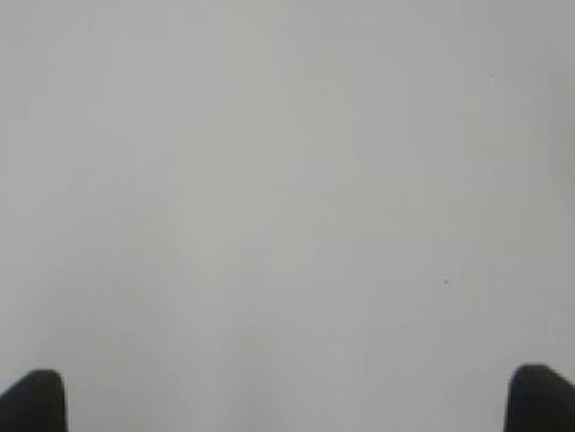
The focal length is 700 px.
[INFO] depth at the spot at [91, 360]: 35.5 centimetres
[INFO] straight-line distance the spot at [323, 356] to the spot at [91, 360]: 11.9 centimetres
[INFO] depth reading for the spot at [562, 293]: 40.7 centimetres
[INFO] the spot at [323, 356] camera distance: 37.0 centimetres
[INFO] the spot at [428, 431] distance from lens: 34.5 centimetres
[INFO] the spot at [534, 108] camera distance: 52.3 centimetres
